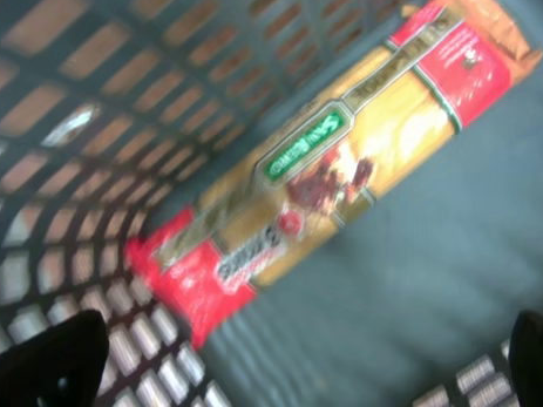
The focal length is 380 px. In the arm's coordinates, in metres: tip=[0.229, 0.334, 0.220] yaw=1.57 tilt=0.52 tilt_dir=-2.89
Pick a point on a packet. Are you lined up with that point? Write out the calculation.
Packet: at (409, 96)
Going straight down, the gripper lands at: (338, 254)
Offset right in the image: about 0.049 m
Offset up in the image: about 0.110 m
Image right, in the arm's axes = (cos(yaw), sin(yaw)) = (cos(1.57), sin(1.57)) = (0.001, 1.000)
Image up, in the arm's axes = (-sin(yaw), cos(yaw)) = (-1.000, 0.001)
Move = offset right * image right + offset up * image up = 0.049 * (0.001, 1.000) + 0.110 * (-1.000, 0.001) = (-0.110, 0.049) m
Goal = tip + move = (0.229, 0.334) + (-0.110, 0.049) = (0.119, 0.383) m
Length of the move = sqrt((-0.110)^2 + 0.049^2) = 0.120 m
Lined up (within 0.02 m)? 0.120 >= 0.02, so no
